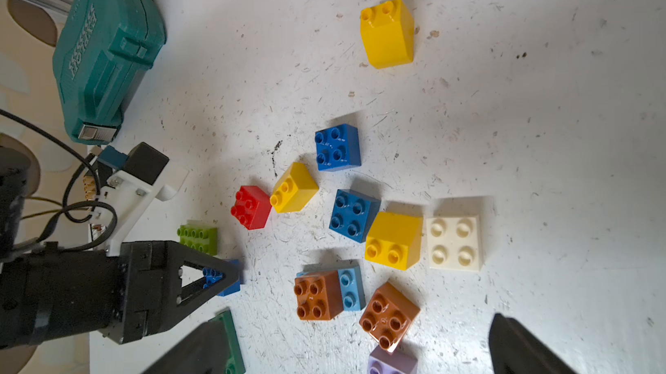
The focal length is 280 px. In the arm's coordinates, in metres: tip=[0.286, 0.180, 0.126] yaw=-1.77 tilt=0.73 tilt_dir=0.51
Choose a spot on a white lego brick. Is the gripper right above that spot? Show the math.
White lego brick: pixel (451, 232)
Going straight down, the gripper lands at: (438, 267)
Offset right in the image ≈ 0.013 m
Offset up in the image ≈ 0.026 m
Image right, in the arm's axes = (cos(yaw), sin(yaw)) = (cos(-1.77), sin(-1.77)) = (-0.198, -0.980)
Image up, in the arm's axes = (-sin(yaw), cos(yaw)) = (0.980, -0.198)
Move = offset right × image right + offset up × image up = 0.013 × (-0.198, -0.980) + 0.026 × (0.980, -0.198) = (0.023, -0.018) m
New position = tip + move = (0.286, 0.180) + (0.023, -0.018) = (0.309, 0.162) m
Length of the move = √(0.023² + (-0.018)²) = 0.029 m
Lined up (within 0.02 m)? 0.029 ≥ 0.02, so no
